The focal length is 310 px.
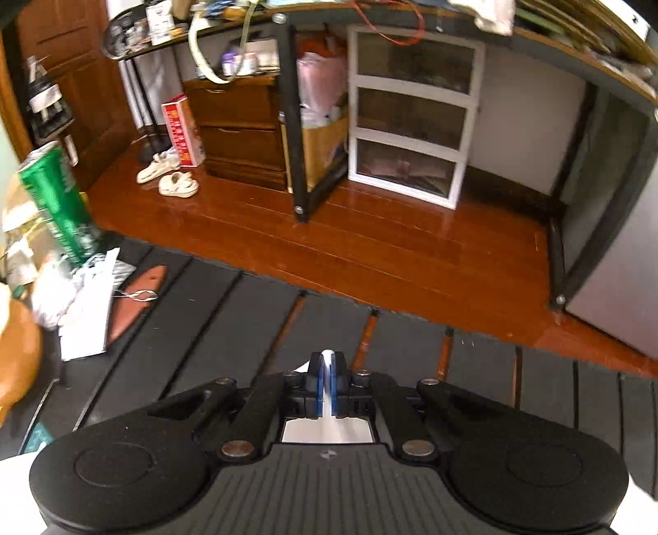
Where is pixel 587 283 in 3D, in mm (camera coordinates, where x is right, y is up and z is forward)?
(719, 8, 631)

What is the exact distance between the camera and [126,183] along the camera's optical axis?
4.520ft

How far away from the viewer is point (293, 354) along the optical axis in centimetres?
21.0

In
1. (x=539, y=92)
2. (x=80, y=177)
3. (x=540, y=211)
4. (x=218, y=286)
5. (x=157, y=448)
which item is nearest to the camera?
(x=157, y=448)

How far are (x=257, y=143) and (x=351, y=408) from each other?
1.154 m

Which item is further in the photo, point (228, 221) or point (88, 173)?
point (88, 173)

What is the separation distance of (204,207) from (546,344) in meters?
1.320

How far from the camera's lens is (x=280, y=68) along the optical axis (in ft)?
2.086

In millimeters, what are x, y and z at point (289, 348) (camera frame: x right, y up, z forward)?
(-29, -44, 213)

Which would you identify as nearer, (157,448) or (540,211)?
(157,448)

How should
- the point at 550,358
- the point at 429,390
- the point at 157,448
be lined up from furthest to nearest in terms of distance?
the point at 550,358
the point at 429,390
the point at 157,448

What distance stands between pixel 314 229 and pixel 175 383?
87.2 centimetres

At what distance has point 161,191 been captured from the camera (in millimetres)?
1230

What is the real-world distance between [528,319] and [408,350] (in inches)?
30.44

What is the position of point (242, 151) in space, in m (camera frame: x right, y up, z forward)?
(-0.355, 0.541, 1.111)

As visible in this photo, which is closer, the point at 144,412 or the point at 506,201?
the point at 144,412

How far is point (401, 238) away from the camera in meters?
0.991

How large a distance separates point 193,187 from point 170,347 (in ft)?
3.954

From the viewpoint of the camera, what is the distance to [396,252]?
3.116 ft

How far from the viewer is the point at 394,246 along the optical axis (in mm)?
967

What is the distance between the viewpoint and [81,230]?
0.247m

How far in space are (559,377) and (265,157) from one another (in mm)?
1147

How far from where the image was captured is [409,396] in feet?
0.272
